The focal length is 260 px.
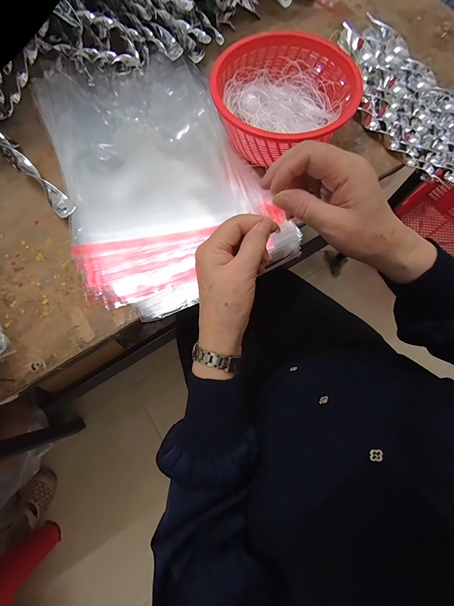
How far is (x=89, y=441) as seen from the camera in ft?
3.184

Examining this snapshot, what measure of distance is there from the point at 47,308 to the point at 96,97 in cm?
37.1

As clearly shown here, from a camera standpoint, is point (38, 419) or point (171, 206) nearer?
point (171, 206)

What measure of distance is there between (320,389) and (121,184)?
415 mm

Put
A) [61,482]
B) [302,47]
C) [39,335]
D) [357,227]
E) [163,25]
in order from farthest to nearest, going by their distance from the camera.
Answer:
[61,482]
[163,25]
[302,47]
[39,335]
[357,227]

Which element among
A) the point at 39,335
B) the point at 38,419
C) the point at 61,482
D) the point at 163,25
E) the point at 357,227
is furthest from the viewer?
the point at 61,482

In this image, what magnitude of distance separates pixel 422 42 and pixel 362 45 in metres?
0.173

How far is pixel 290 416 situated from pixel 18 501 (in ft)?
3.321

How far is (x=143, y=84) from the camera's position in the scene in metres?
0.437

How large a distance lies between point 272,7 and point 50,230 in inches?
21.58

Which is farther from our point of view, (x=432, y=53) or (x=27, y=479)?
(x=27, y=479)

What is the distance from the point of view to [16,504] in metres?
0.811

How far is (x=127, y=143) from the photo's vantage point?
1.302 feet

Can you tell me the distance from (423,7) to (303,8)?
212 mm

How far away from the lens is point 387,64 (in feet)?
1.290

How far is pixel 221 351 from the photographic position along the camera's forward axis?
231mm

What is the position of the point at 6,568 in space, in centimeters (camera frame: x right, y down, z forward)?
(-57.2, 68.9, 64.5)

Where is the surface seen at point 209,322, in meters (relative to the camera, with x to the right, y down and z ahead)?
(-0.016, 0.018, 0.229)

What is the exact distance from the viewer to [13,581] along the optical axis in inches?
25.93

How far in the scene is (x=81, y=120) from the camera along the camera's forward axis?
403mm

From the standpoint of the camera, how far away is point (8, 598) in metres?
0.644

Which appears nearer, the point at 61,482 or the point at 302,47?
the point at 302,47

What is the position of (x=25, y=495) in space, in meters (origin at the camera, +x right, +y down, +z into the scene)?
(-0.642, 0.611, 0.795)
